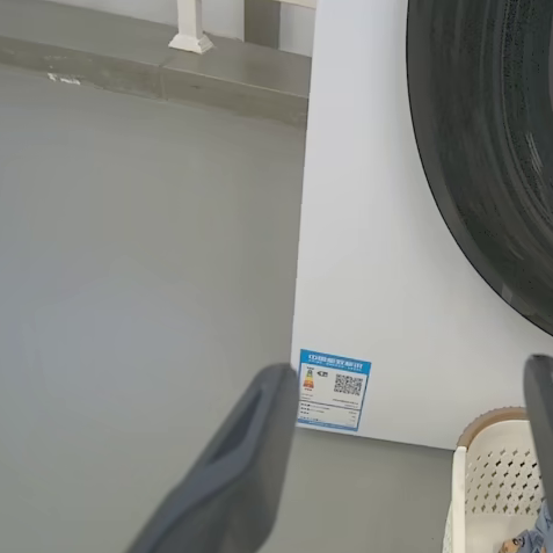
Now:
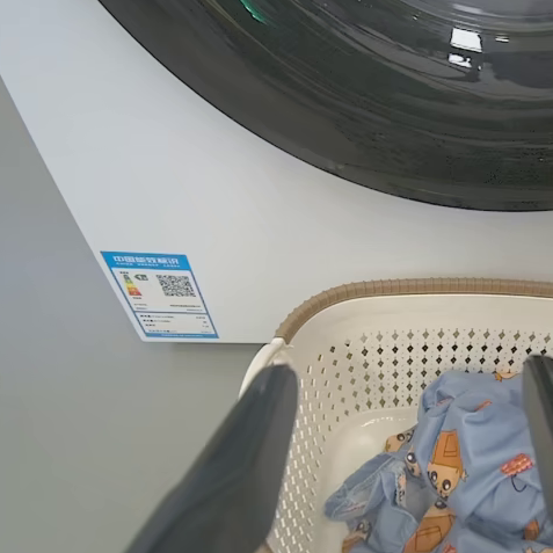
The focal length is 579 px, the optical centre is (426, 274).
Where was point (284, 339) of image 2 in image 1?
[467, 448]
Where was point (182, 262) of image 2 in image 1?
[364, 368]
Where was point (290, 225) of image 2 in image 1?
[471, 352]
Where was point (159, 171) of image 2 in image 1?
[391, 297]
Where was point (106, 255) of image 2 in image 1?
[303, 352]
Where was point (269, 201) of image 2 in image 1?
[465, 332]
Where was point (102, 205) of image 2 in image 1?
[327, 314]
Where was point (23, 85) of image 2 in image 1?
[320, 220]
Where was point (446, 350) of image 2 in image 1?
out of view
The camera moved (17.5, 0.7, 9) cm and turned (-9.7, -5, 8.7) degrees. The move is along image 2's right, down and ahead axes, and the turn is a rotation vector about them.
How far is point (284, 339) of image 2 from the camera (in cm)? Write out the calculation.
In image 1: (467, 448)
Lens distortion: small
Without the rotation = (467, 448) rotated by (9.7, 5, -8.7) degrees = (534, 335)
Shift in x = 534 − 284 = 250 px
Pixels from centre = 534 − 426 = 108 px
Depth = (focal length × move right − pixels from centre × move ahead) / shift = (579 × 17.5 − 108 × 9) / 250 = (10132.5 − 972) / 250 = 9160.5 / 250 = 36.6 cm
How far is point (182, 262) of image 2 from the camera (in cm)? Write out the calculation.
In image 1: (364, 368)
Lens distortion: small
Without the rotation = (364, 368) rotated by (9.7, 5, -8.7) degrees = (422, 274)
Shift in x = 422 − 182 = 240 px
Pixels from centre = 422 − 426 = -4 px
Depth = (focal length × move right − pixels from centre × move ahead) / shift = (579 × 17.5 − (-4) × 9) / 240 = (10132.5 − (-36)) / 240 = 10168.5 / 240 = 42.4 cm
